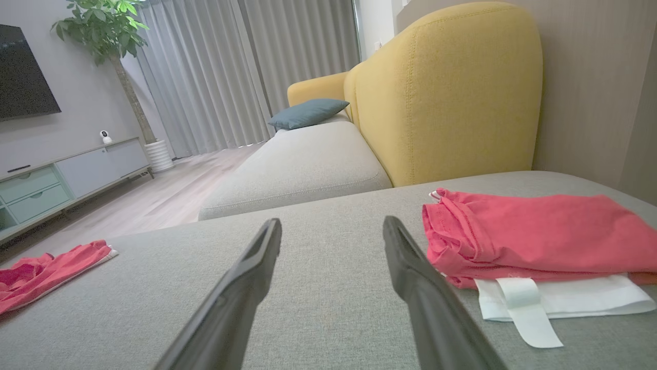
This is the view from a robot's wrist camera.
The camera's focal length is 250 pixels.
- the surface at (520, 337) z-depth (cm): 18
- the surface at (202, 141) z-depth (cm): 384
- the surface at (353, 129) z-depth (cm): 132
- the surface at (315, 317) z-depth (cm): 23
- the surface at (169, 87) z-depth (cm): 351
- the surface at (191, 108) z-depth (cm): 364
